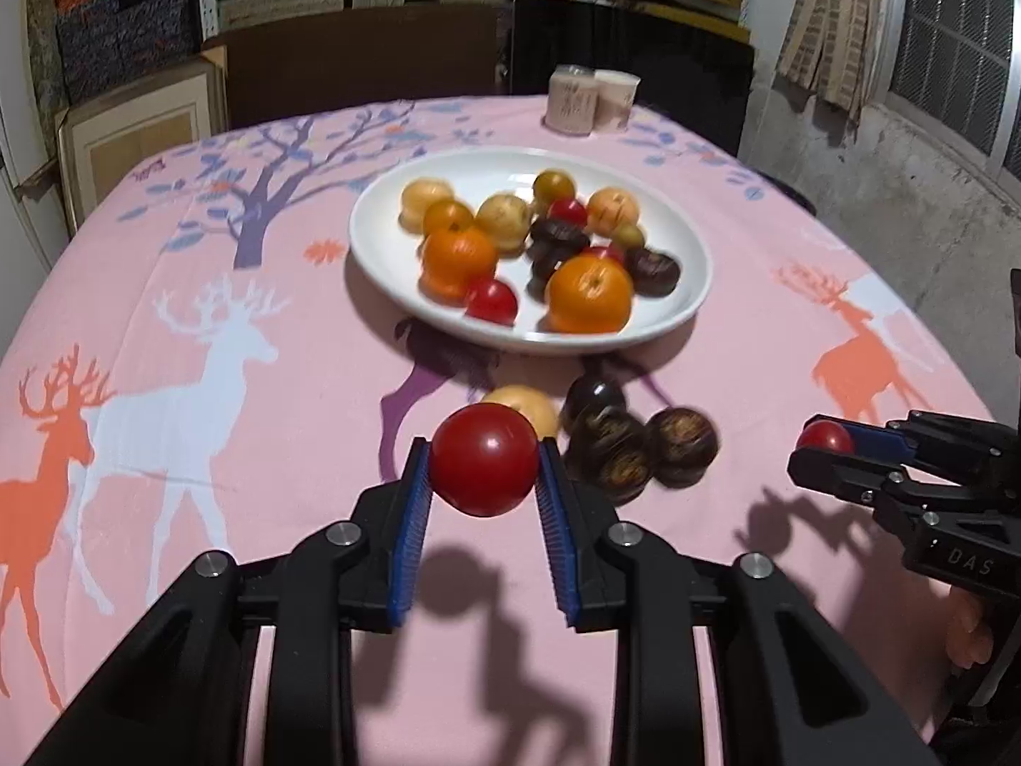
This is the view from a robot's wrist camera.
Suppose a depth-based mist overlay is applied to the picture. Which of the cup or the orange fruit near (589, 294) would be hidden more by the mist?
the cup

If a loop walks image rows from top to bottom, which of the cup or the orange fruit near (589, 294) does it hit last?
the orange fruit

